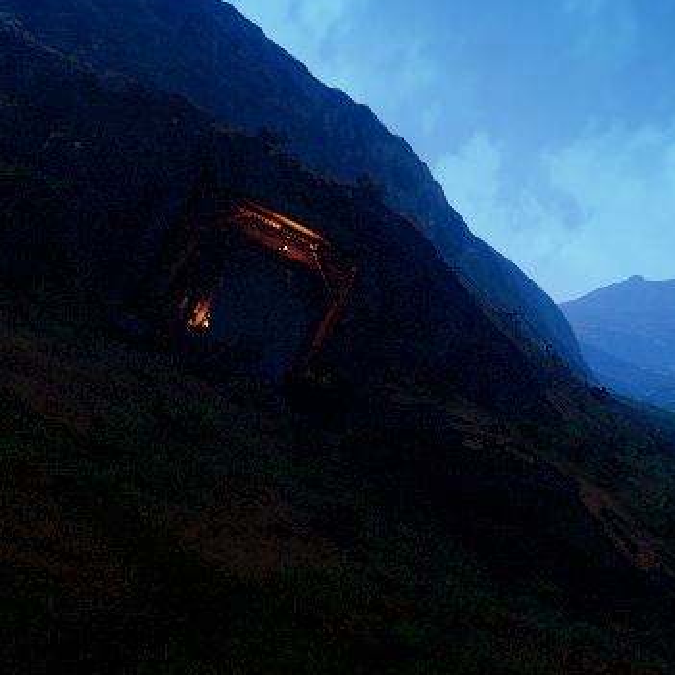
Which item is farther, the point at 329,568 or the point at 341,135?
the point at 341,135

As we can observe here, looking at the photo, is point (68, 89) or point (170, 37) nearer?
point (68, 89)

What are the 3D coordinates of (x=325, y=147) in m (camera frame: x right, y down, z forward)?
(-1.19, -13.87, 49.56)

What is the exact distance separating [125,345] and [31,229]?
3438 millimetres

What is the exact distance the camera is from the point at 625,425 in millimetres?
23968

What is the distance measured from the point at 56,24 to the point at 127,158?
23.7m

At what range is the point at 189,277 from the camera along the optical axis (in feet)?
63.6

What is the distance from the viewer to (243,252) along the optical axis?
78.3 ft

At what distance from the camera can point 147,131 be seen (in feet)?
70.6

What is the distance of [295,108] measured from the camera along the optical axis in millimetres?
48766

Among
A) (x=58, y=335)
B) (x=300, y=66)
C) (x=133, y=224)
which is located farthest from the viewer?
(x=300, y=66)

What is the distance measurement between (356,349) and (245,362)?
21.0ft

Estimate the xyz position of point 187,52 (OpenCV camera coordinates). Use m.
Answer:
(-10.11, -18.29, 43.23)

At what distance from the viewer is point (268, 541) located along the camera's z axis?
17.8 feet

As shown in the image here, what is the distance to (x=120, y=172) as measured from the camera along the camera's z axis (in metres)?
19.6

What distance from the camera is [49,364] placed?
8.63 meters

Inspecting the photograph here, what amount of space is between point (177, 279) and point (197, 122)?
7.09 m

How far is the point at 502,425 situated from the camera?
13.7m

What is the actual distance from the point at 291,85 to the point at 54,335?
41791mm

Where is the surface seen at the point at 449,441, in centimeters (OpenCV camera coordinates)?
(220, 213, 1255)

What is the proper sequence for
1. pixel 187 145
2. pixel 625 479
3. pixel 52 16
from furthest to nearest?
pixel 52 16
pixel 187 145
pixel 625 479

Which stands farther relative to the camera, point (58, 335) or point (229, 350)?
point (229, 350)

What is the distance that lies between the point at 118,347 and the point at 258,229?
6836mm
